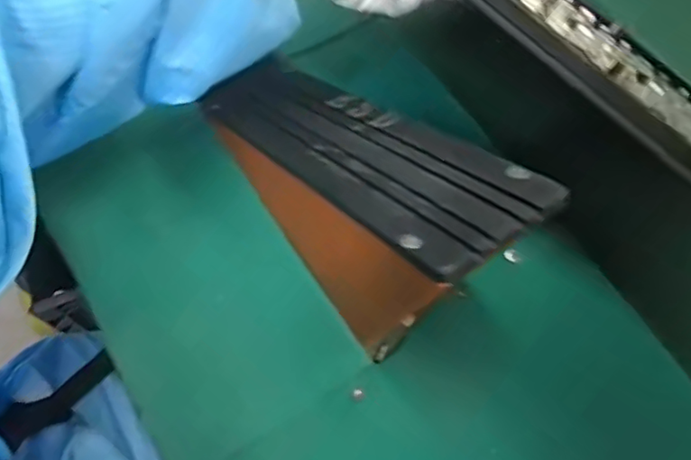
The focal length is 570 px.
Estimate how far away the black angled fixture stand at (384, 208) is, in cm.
36.5
